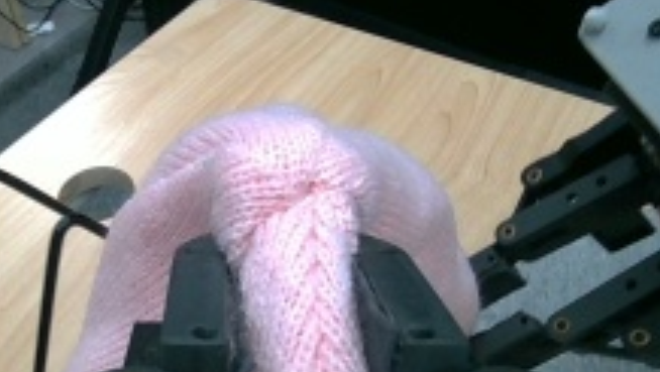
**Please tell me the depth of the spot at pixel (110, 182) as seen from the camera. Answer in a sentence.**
The range from the camera to the spot at pixel (110, 182) is 42.8 cm.

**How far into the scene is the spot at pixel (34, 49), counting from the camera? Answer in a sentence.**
The distance between the lens and the spot at pixel (34, 49) is 151.5 cm.

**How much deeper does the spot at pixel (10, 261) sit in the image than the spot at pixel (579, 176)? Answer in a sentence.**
The range offset of the spot at pixel (10, 261) beyond the spot at pixel (579, 176) is 11.9 cm.

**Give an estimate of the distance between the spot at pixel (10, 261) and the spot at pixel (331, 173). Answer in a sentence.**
The distance from the spot at pixel (10, 261) to the spot at pixel (331, 173) is 32.1 cm.

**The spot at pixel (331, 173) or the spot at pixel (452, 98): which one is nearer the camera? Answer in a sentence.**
Between the spot at pixel (331, 173) and the spot at pixel (452, 98), the one that comes first in depth is the spot at pixel (331, 173).

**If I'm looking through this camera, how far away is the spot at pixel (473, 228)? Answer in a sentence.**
Looking through the camera, the spot at pixel (473, 228) is about 40.2 cm away.

